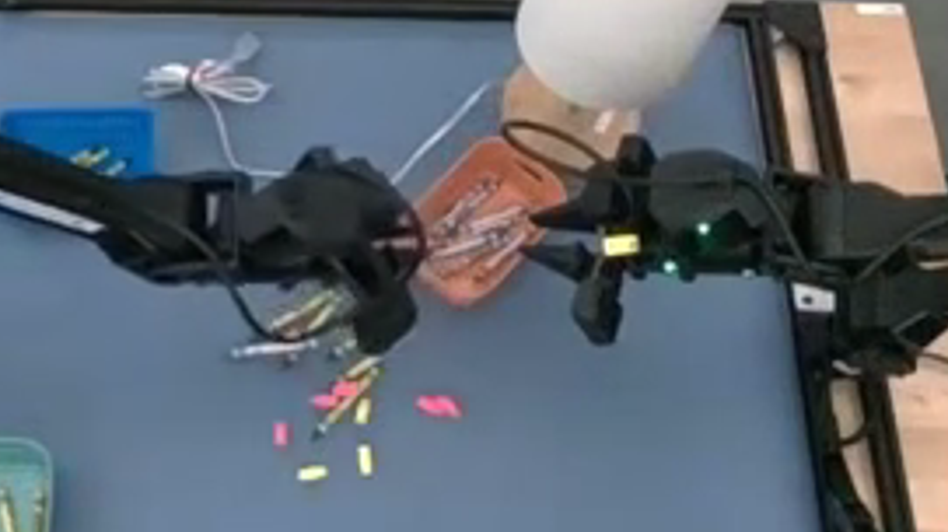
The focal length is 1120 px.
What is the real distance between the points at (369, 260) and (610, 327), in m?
0.199
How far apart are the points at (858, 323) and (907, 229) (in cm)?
15.6
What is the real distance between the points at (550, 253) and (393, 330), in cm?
16.3
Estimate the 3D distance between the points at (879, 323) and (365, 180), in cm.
43.3
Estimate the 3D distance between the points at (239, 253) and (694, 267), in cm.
35.8
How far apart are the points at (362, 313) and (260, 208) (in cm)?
15.1
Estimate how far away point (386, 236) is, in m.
0.982
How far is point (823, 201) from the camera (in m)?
0.816
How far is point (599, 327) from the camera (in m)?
0.876
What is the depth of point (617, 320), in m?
0.891
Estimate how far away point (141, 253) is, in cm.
80.4
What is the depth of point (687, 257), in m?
0.872
